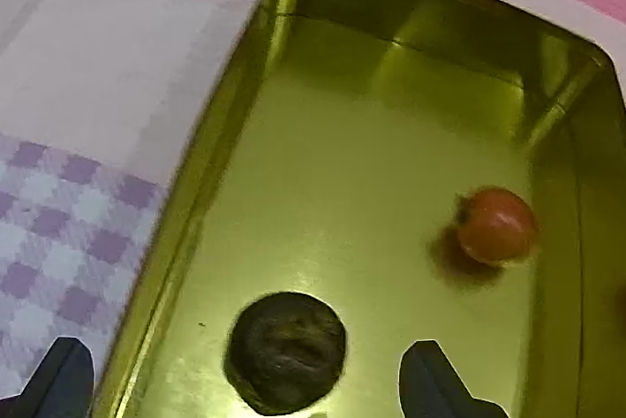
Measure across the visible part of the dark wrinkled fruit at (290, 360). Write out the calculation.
Real size ≈ 3.8 cm
Opposite edges: (257, 300), (313, 402)
Size in the image = √((313 − 257)² + (402 − 300)²) = 116 px
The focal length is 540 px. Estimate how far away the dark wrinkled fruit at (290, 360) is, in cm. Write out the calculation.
Depth = focal length × real size ÷ size in the image = 540 × 3.8 ÷ 116 = 17.7 cm
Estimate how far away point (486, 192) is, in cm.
20.3
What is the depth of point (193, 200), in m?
0.20
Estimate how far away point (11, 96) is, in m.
0.23
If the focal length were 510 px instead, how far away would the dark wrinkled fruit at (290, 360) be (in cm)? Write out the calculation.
Depth = focal length × real size ÷ size in the image = 510 × 3.8 ÷ 116 = 16.7 cm
